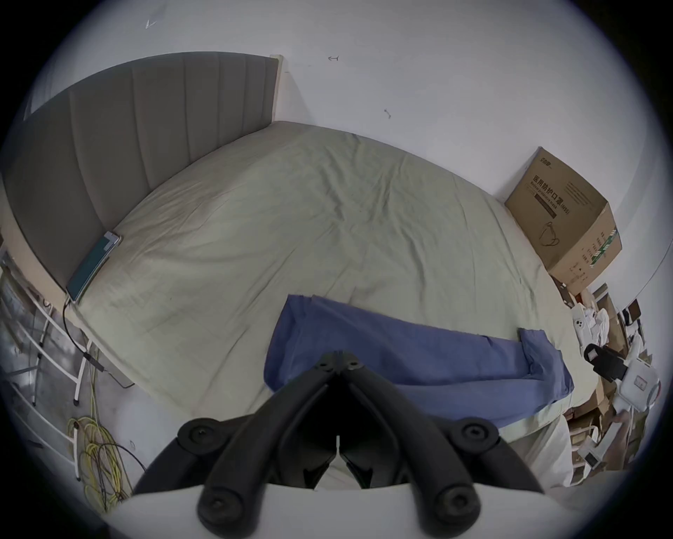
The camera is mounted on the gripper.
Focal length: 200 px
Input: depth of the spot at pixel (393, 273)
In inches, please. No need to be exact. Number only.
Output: 13
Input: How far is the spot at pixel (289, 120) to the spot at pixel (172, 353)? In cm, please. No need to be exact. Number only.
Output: 115
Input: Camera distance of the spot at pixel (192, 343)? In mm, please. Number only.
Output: 181
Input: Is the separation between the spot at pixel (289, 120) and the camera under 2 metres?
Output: Yes
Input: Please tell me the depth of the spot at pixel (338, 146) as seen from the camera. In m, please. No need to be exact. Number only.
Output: 0.67
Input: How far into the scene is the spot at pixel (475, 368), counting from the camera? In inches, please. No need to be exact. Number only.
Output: 9
